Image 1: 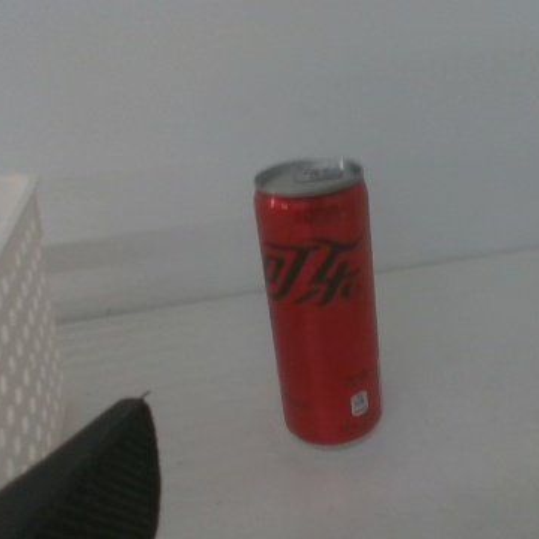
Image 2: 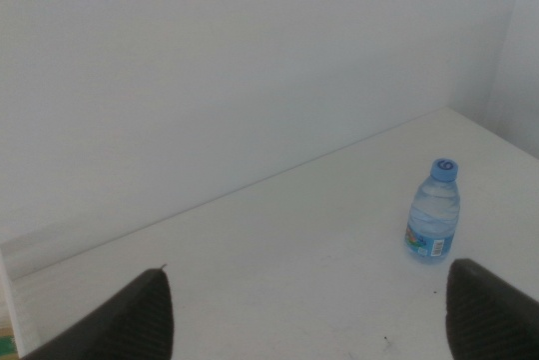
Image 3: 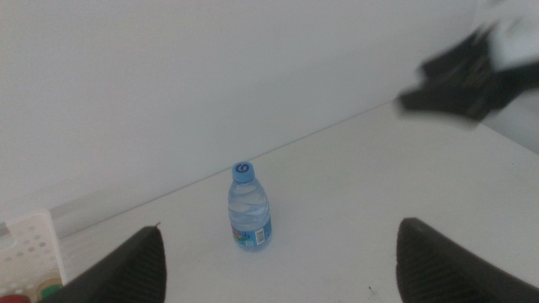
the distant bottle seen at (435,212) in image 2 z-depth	57 centimeters
